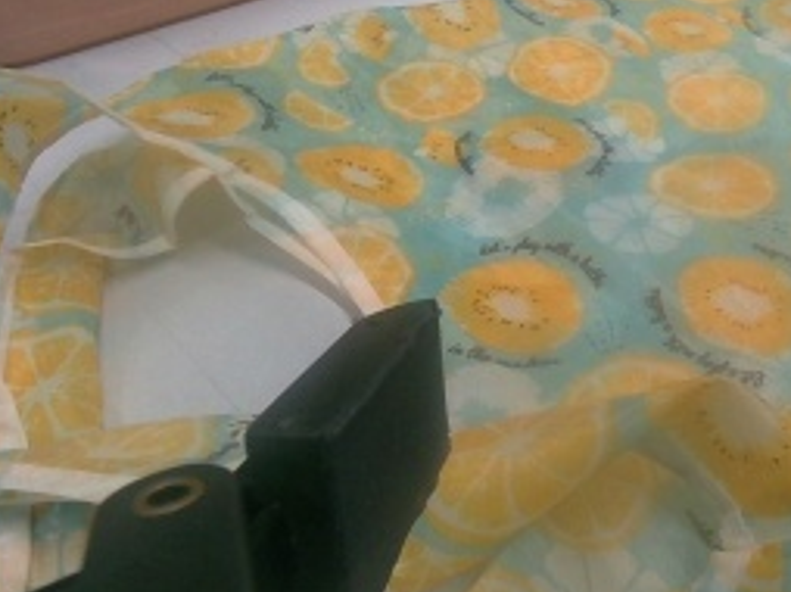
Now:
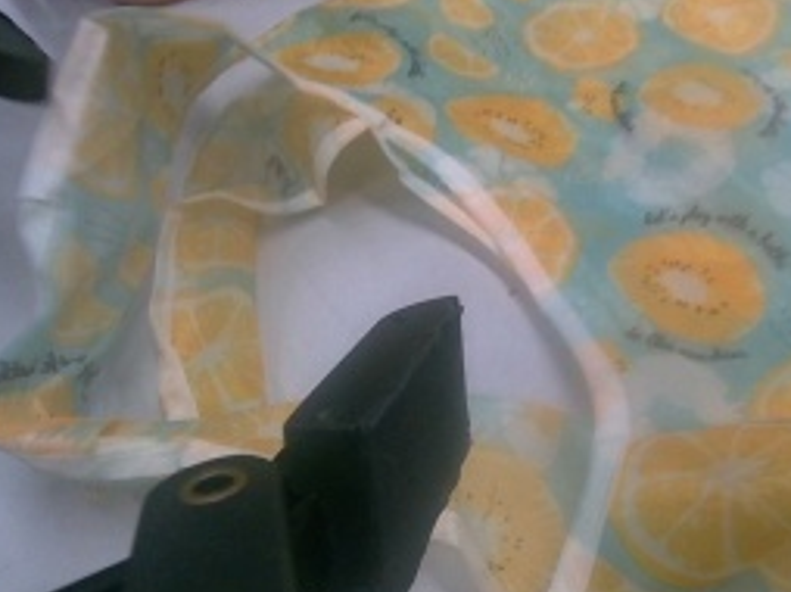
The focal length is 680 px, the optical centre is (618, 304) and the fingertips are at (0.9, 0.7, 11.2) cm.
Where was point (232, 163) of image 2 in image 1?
[79, 212]
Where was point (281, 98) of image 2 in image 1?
[131, 150]
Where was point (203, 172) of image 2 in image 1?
[49, 221]
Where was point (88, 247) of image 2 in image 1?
out of view
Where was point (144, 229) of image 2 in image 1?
out of view
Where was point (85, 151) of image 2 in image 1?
out of view
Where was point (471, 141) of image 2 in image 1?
[318, 187]
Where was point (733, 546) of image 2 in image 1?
[514, 502]
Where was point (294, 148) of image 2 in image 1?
[144, 197]
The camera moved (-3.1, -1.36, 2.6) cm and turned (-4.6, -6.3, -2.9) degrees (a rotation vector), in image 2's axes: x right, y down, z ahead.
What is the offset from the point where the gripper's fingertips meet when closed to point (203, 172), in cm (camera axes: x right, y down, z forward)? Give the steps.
In image 1: (49, 221)
Lens distortion: small, but the shift is too small to rely on once the turn is undone
Estimated depth ≈ 22.6 cm
Right of the camera = (x - centre x) × depth / focal length = (203 - 618) × 22.6 / 680 = -13.8 cm
Down from the camera = (y - centre y) × depth / focal length = (172 - 304) × 22.6 / 680 = -4.4 cm
Offset = (right, down, depth) - fingertips = (-13.8, -4.4, 22.6) - (0.9, 0.7, 11.2) = (-14.7, -5.1, 11.4) cm
Would closing now pinch that exact spot? no
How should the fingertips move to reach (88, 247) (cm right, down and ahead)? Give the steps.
In image 1: out of view, so can't triangulate
Estimated depth ≈ 18.6 cm
Right of the camera ≈ -14.7 cm
Down from the camera ≈ -1.6 cm
Offset = (right, down, depth) - fingertips = (-14.7, -1.6, 18.6) - (0.9, 0.7, 11.2) = (-15.6, -2.3, 7.4) cm
Would closing now pinch that exact spot? no
